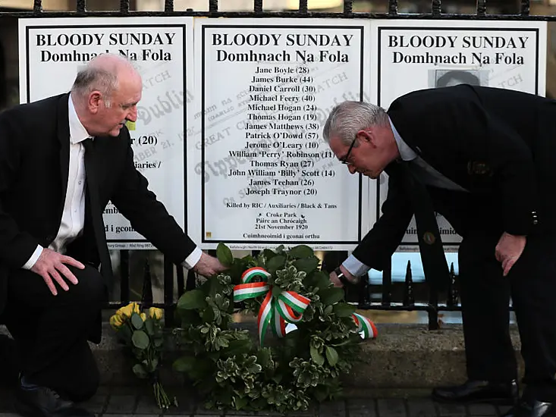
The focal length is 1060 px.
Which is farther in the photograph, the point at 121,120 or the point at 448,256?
the point at 448,256

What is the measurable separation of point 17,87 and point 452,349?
2.25 meters

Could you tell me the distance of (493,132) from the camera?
3.84m

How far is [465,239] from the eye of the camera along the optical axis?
432 cm

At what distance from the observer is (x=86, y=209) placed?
4150 mm

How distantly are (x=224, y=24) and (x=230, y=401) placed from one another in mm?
1570

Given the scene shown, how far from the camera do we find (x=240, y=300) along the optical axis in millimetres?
4254

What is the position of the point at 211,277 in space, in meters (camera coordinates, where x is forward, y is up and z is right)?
(4.33, -0.28, -0.27)

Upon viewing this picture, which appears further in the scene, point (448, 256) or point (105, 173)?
point (448, 256)

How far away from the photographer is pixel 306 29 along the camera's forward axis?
4453mm

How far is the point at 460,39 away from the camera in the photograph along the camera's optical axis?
14.6 feet

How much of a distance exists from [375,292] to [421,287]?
0.74 ft

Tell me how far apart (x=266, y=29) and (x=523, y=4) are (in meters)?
1.09

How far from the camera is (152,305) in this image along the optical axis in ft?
15.3

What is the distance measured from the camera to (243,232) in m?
4.62

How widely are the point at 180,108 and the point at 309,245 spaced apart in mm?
813

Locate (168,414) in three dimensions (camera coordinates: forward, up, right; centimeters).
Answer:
(430, -84, -44)

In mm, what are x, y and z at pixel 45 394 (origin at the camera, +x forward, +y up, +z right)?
(4166, -734, -915)

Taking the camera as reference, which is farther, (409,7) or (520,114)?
(409,7)

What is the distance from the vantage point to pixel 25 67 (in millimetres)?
4514

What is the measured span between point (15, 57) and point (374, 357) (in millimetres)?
2046
